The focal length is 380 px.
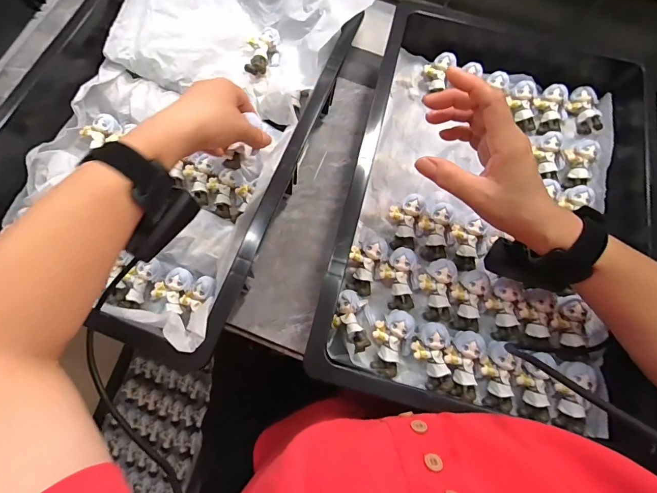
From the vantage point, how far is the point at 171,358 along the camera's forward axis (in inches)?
12.56

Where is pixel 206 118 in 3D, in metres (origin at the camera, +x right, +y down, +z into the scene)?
(-0.095, -0.100, 0.287)

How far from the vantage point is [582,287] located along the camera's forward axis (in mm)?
343

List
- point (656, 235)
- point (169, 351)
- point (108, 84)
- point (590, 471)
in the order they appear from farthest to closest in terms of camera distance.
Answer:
point (108, 84) > point (656, 235) > point (169, 351) > point (590, 471)

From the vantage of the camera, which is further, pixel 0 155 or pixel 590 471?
pixel 0 155

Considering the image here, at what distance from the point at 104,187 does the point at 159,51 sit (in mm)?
287

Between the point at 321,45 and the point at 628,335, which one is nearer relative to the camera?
the point at 628,335

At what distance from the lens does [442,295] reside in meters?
0.41

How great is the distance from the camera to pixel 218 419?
1.562 ft

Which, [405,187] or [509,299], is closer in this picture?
[509,299]

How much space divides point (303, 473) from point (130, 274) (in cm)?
27.5

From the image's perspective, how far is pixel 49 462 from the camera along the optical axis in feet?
0.61

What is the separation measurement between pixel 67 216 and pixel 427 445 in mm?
277

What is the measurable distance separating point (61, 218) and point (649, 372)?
0.45 metres

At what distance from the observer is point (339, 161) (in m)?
0.50

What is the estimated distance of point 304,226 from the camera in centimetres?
46.7

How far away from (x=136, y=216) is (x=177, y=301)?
16.5cm

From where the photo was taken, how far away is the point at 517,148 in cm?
30.5

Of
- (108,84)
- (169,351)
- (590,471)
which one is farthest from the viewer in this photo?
(108,84)

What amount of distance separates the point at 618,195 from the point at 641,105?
111mm

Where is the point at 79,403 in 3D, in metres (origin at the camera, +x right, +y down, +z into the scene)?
(-0.143, 0.090, 0.213)

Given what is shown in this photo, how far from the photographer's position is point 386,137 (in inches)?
18.76

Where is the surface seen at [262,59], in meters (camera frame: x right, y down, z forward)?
(-0.080, -0.226, 0.446)
